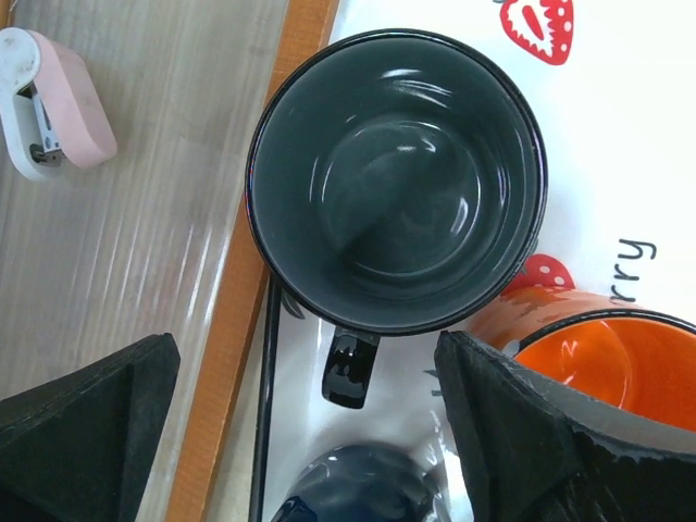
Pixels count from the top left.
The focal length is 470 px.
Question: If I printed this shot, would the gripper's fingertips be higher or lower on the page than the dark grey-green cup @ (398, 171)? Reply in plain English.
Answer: The gripper's fingertips are lower in the shot.

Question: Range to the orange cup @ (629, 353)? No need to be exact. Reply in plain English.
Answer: About 8 inches.

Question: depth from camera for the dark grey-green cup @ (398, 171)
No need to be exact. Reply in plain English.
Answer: I'd estimate 9 inches.

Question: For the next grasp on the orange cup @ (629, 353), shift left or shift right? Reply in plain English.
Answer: Pretty sure it's right.

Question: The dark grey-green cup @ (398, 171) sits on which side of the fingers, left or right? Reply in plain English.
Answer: Right, that's it.

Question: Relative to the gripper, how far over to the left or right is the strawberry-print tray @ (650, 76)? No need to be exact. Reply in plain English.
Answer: My estimate is 6 inches to the right.

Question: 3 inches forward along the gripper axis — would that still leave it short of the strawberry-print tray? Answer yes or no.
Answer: yes

